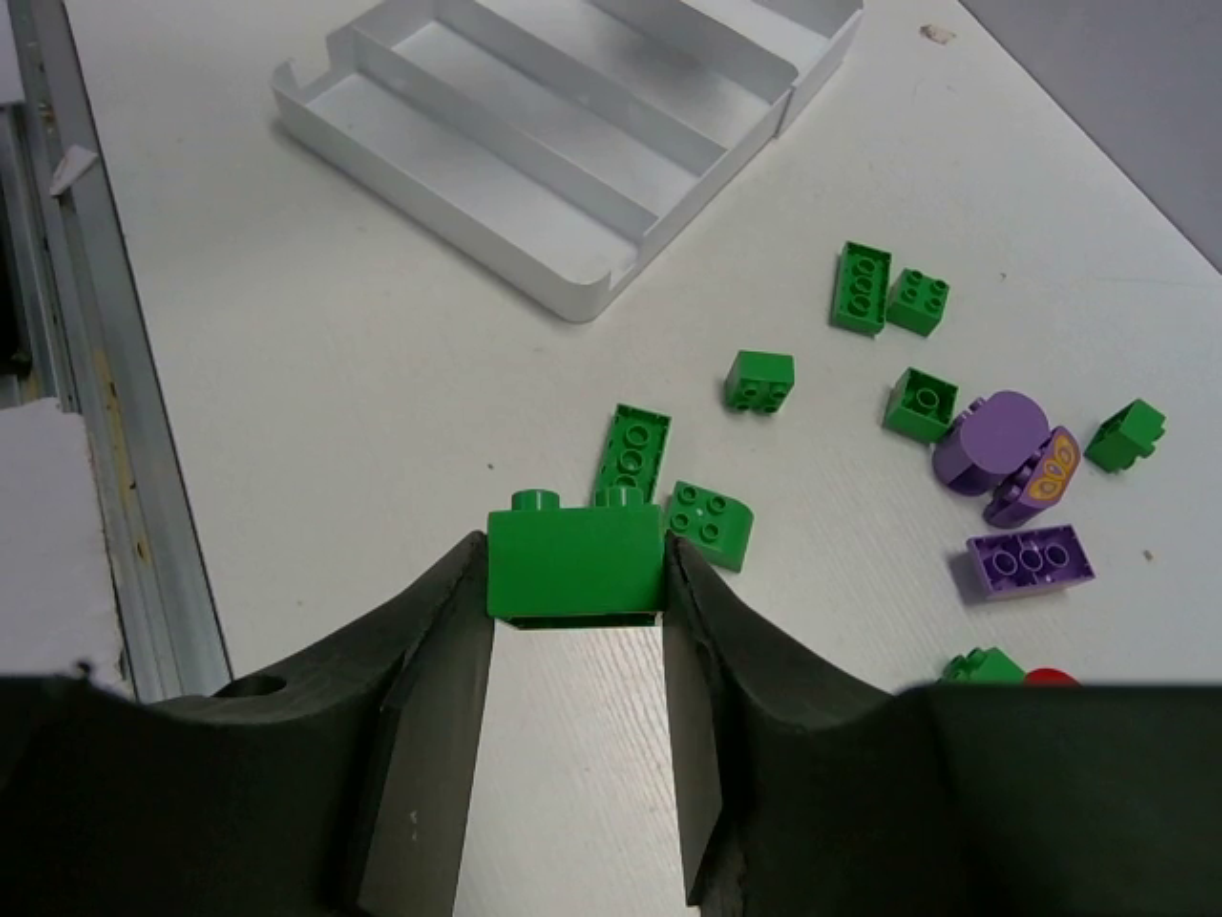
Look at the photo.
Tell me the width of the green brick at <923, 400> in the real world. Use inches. Around 1.4 inches
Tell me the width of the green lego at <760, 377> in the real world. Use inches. Around 1.5 inches
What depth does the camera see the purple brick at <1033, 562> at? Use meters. Around 0.403 meters
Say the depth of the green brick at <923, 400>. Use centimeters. Around 44.6 centimeters
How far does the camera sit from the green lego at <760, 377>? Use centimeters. Around 41.8 centimeters
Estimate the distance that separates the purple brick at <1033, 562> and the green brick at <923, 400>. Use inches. Around 4.3 inches
